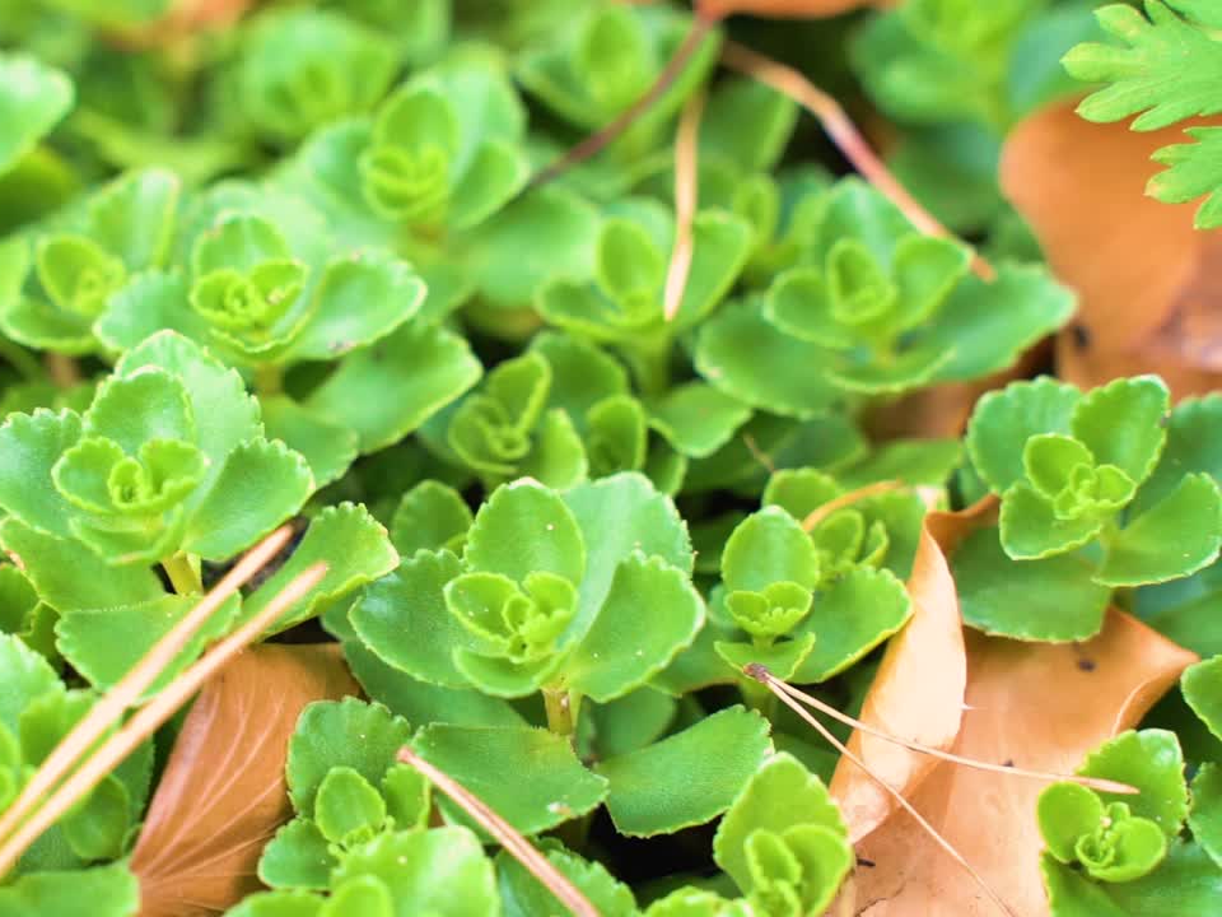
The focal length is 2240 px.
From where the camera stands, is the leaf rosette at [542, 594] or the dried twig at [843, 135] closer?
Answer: leaf rosette
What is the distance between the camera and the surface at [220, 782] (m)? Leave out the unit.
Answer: 0.195
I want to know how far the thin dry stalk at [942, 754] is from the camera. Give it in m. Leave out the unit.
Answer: 0.196
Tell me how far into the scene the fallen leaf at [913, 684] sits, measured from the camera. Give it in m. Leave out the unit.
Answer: 0.202
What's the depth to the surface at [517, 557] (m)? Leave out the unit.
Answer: 0.198
